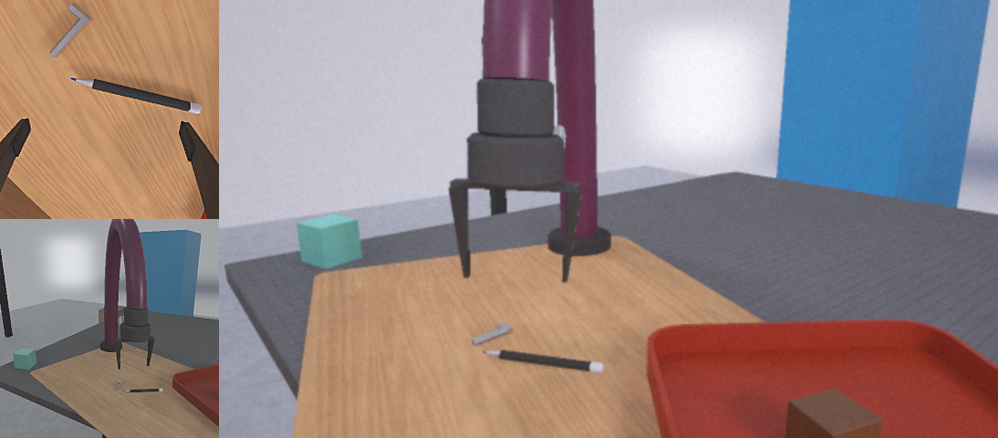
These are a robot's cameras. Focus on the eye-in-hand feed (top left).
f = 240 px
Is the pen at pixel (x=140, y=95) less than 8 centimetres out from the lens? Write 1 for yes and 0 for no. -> 0
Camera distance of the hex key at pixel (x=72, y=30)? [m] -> That's 0.158 metres.
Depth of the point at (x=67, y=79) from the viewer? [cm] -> 18.6 centimetres from the camera.
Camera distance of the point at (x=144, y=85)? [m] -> 0.185 metres.
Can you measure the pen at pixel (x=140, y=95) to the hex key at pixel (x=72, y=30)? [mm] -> About 71 millimetres apart.
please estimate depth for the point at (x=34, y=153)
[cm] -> 23.6 centimetres from the camera.
